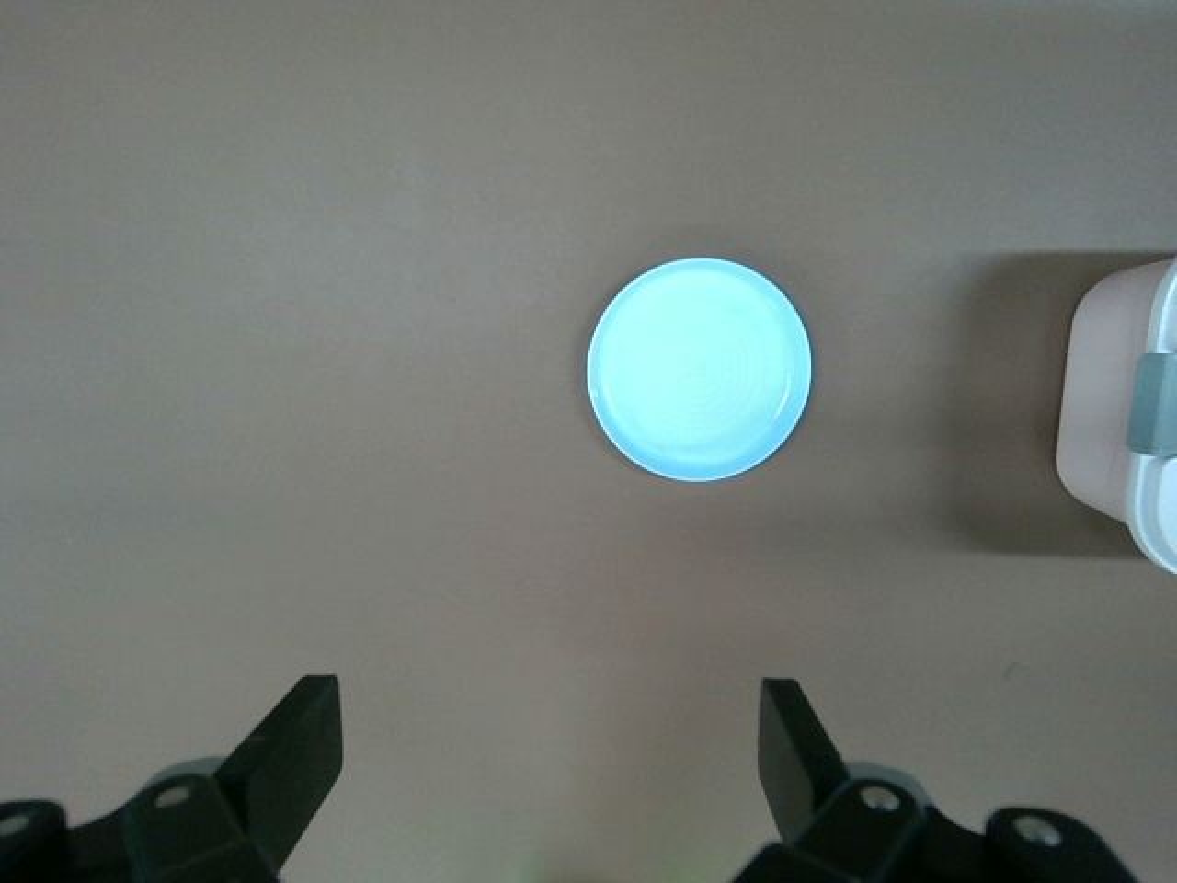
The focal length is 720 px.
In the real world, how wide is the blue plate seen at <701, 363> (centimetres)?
Roughly 18.7 cm.
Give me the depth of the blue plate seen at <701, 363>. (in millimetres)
Roughly 607 mm.
